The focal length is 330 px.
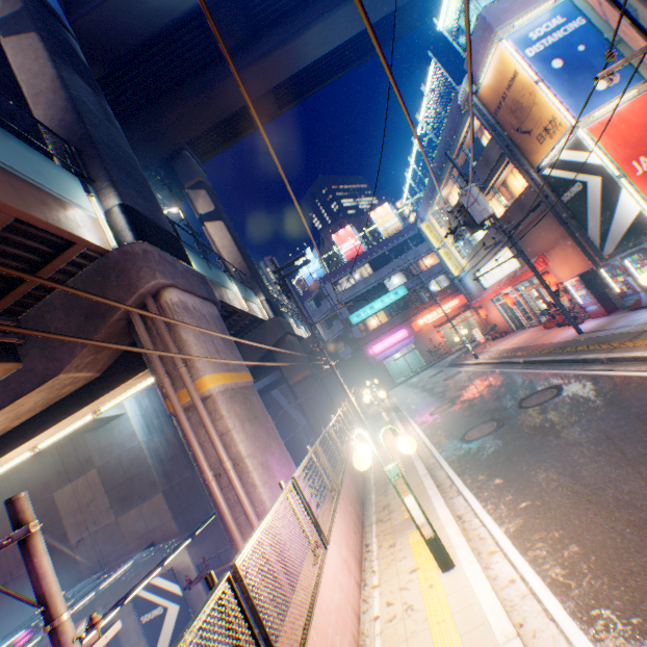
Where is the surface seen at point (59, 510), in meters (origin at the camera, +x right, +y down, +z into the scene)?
(-14.99, 10.61, 19.03)

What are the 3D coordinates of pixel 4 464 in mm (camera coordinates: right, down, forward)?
(-10400, 4595, 10906)

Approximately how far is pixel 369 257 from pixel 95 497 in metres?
34.4

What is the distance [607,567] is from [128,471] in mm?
21299

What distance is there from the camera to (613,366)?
9370mm

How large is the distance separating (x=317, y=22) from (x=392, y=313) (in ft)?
92.2

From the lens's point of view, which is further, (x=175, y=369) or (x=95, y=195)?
(x=95, y=195)

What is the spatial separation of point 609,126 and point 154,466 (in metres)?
25.6

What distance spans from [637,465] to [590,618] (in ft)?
9.41

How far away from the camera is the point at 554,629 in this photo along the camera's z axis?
362cm

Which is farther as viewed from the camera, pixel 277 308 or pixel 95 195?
pixel 277 308

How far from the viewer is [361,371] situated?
4034 cm

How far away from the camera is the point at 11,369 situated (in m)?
8.90

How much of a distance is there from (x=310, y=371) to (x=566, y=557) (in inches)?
747

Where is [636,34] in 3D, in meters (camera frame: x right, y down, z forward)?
(6.53, -6.03, 6.89)

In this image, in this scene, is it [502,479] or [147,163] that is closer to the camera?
[502,479]

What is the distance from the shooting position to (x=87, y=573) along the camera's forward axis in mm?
18338

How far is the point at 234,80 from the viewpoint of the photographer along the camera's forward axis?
2250 centimetres

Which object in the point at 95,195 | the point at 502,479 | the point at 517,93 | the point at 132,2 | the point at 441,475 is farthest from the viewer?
the point at 132,2

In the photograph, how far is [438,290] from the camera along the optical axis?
39.9m

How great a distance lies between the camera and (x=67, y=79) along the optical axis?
35.9 feet

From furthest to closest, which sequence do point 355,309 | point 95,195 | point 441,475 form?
point 355,309, point 95,195, point 441,475

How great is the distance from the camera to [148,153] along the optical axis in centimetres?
2404
